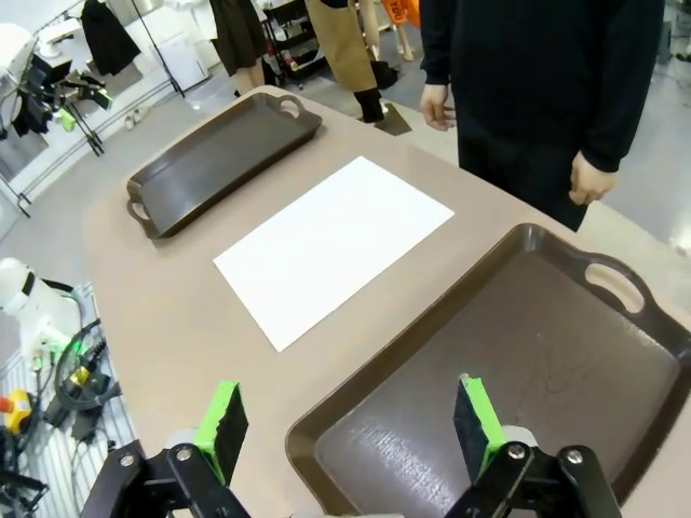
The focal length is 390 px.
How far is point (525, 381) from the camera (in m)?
0.36
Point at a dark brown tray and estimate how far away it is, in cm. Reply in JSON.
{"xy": [577, 369], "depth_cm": 34.7}
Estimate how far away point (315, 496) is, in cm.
31.8
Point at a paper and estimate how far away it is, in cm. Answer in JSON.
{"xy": [313, 256], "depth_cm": 53.5}
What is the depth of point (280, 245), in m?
0.56
